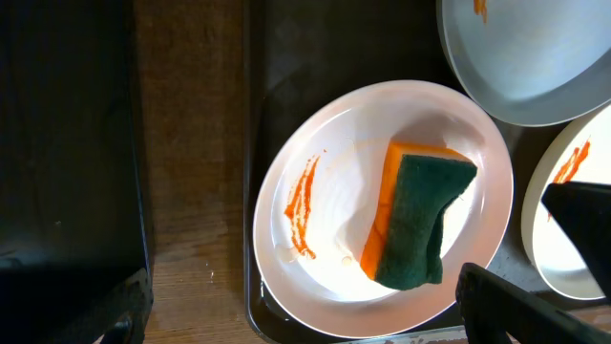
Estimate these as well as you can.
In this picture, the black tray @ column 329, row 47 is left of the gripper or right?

right

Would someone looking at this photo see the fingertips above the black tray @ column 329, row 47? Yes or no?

no

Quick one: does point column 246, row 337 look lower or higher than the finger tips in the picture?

lower

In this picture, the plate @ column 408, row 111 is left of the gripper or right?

right

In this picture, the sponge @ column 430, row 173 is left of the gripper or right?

right

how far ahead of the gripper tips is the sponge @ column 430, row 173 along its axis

around 10.1 cm

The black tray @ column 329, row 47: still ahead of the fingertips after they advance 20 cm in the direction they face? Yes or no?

no

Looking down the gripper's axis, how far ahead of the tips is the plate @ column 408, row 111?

around 13.3 cm

